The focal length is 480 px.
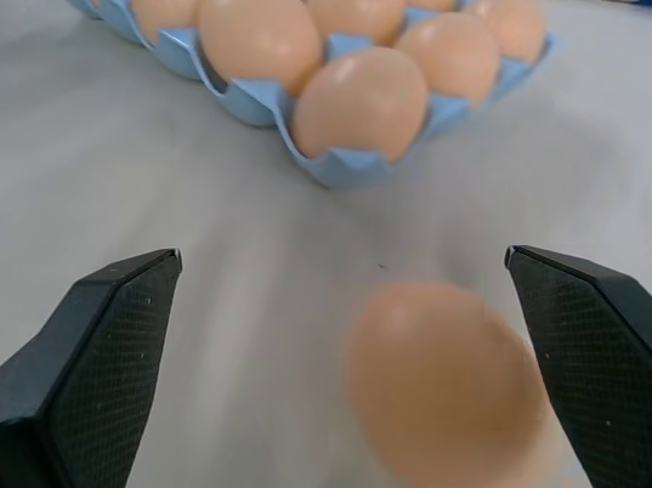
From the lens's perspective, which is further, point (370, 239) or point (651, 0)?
point (651, 0)

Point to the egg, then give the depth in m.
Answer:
(449,393), 0.100 m

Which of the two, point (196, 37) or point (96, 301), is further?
point (196, 37)

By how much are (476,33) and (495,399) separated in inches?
5.81

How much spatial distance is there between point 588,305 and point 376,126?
9.8 centimetres

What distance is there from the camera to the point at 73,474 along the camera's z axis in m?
0.060

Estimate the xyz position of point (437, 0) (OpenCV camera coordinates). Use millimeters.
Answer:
(55, -119, 229)

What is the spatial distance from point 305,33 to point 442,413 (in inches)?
5.71

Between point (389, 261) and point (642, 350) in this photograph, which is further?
point (389, 261)

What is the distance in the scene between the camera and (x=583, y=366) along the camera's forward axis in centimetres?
7.6

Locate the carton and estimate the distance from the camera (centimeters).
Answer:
[261,96], 17.3 centimeters

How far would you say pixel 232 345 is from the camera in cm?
13.8

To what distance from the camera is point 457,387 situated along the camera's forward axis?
0.101 metres

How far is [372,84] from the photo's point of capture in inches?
6.16

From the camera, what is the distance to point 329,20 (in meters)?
0.198

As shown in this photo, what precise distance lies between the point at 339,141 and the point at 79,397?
0.388 ft

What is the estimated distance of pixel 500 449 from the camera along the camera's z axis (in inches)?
3.72

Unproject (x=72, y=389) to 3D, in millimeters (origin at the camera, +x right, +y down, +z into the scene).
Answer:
(-31, 18, 59)

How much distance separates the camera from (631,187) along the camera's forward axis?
19.9 cm
